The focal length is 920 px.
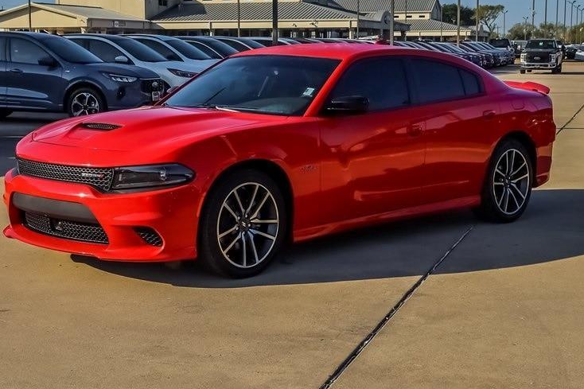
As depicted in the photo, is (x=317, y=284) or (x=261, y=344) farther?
(x=317, y=284)

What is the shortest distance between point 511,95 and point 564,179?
2.81 metres

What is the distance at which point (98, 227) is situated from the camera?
5.70 metres

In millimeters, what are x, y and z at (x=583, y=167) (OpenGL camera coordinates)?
(3617, 336, -11438)

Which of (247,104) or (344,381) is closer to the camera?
(344,381)

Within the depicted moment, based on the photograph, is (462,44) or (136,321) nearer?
(136,321)

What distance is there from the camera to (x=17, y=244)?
699 centimetres

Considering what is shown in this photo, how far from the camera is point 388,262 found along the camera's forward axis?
6.49 m

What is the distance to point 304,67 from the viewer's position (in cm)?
696

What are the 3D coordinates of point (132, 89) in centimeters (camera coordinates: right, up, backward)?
(-271, 179, -1568)

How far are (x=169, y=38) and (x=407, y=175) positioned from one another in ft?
51.1

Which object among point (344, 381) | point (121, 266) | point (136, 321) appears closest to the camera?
point (344, 381)

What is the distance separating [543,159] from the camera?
8361mm

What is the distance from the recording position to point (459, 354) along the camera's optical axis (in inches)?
184

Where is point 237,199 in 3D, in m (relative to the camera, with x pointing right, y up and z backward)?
(-0.35, -0.03, -5.93)

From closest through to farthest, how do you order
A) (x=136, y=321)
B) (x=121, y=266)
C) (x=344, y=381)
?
(x=344, y=381) < (x=136, y=321) < (x=121, y=266)

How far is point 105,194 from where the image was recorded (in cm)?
562

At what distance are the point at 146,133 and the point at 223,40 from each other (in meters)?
20.2

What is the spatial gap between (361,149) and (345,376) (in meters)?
2.57

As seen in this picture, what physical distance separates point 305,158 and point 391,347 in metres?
1.86

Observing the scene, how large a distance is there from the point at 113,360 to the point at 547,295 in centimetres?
272

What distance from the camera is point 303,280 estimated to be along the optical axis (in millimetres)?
6015

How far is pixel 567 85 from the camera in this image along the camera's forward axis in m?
33.6
